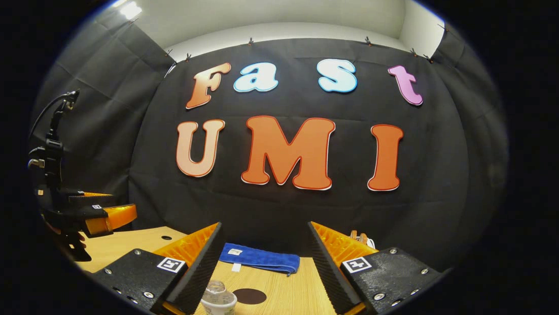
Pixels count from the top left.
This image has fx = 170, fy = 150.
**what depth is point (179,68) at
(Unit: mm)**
About 963 mm from the camera.

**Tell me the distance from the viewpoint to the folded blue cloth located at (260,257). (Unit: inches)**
That's 20.4 in.

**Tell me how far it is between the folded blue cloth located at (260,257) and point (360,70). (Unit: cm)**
It comes to 109.6 cm.

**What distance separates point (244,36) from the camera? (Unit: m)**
The depth is 1.048 m.

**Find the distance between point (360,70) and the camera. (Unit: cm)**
67.7 cm, roughly.

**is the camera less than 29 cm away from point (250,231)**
no

